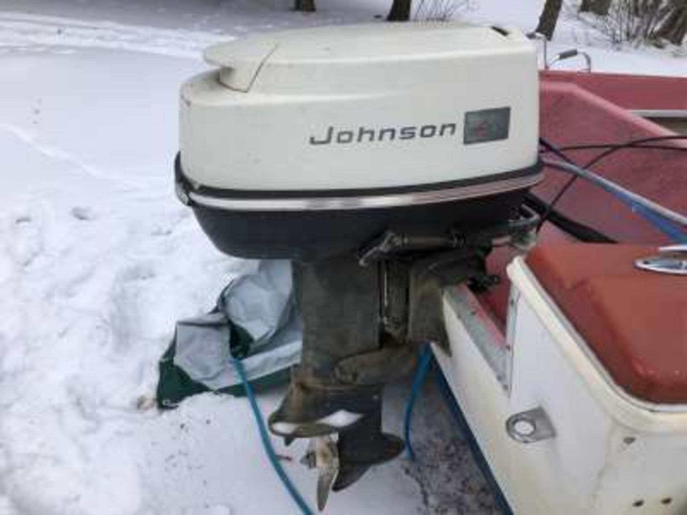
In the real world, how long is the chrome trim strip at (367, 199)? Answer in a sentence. It's 0.76m long.
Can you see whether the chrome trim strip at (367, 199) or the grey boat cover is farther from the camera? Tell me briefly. The grey boat cover.
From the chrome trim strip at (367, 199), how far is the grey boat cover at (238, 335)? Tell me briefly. Best guess: 1.02m.
